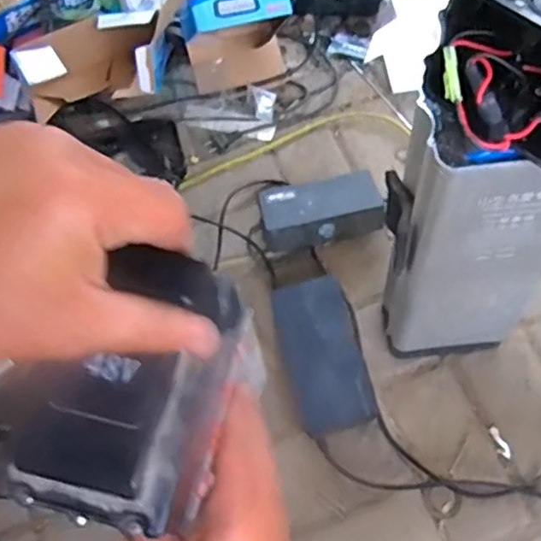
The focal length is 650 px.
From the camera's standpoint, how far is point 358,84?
3.160 ft

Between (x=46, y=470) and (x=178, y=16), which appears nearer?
(x=46, y=470)

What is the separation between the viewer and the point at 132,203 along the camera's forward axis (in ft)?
0.714

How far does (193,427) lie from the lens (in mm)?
361

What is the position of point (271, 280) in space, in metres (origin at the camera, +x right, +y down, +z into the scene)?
(0.002, 0.011, 0.815)

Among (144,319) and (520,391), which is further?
(520,391)

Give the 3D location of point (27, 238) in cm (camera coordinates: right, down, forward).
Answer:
(-7.5, -1.0, 20.7)

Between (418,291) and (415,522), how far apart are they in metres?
0.265

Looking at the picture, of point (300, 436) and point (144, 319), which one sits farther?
point (300, 436)

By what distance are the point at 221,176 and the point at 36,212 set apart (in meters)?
0.703

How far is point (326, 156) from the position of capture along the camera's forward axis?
89.5 centimetres

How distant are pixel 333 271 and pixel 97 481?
56.4 cm

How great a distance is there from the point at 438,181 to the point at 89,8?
0.761 m

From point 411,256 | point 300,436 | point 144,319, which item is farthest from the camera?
point 300,436

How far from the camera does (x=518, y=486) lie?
70.6 centimetres

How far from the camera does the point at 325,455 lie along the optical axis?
732mm

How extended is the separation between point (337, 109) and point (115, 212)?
77.1 centimetres

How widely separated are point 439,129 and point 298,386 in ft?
1.239

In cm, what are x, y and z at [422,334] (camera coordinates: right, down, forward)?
(16.8, 6.9, 71.0)

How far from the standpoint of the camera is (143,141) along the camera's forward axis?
92.4cm

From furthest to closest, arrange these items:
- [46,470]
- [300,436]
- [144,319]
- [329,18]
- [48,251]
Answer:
[329,18] → [300,436] → [46,470] → [144,319] → [48,251]

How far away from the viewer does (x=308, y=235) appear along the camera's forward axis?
0.811 meters

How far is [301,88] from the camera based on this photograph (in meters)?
0.958
